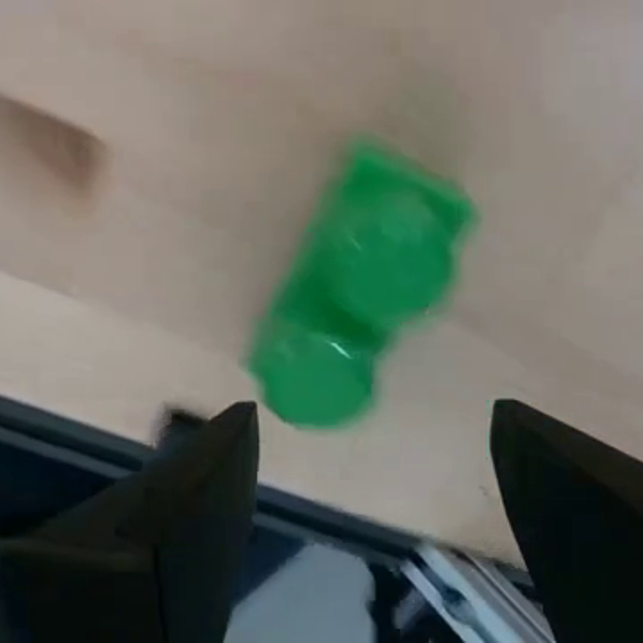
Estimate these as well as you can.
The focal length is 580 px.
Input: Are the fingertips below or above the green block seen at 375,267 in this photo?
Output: below
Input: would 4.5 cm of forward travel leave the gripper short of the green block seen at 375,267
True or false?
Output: false
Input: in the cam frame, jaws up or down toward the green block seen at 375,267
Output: up
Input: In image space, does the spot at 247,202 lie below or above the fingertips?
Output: above
